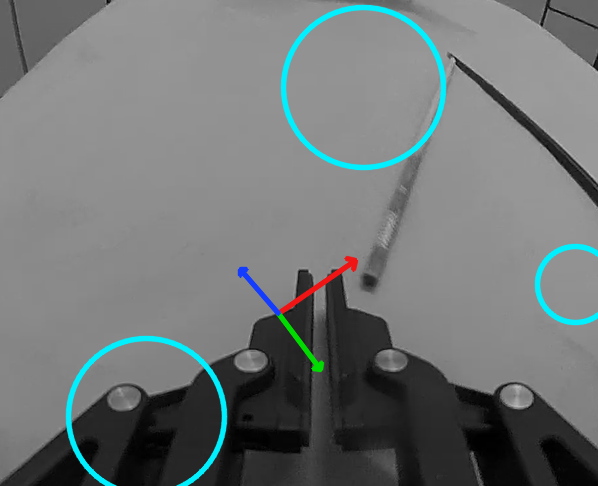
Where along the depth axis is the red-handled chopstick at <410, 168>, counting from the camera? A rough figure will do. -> Maybe 19 cm.
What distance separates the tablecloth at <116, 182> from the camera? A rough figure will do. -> 17 cm, roughly.
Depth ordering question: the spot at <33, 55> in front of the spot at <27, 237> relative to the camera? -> No.
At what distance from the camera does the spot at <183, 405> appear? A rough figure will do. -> The depth is 7 cm.
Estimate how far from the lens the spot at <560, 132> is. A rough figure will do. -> That's 23 cm.
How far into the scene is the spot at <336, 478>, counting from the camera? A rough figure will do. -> 10 cm, roughly.
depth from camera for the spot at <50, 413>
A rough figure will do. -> Around 10 cm.
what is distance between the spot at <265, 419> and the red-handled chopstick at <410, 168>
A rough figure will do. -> approx 15 cm
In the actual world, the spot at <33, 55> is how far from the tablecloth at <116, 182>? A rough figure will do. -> I'd say 145 cm.
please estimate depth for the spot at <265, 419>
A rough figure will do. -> That's 8 cm.
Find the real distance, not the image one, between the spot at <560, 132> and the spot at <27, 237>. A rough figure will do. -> They're about 32 cm apart.
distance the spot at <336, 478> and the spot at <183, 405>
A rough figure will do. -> approx 6 cm
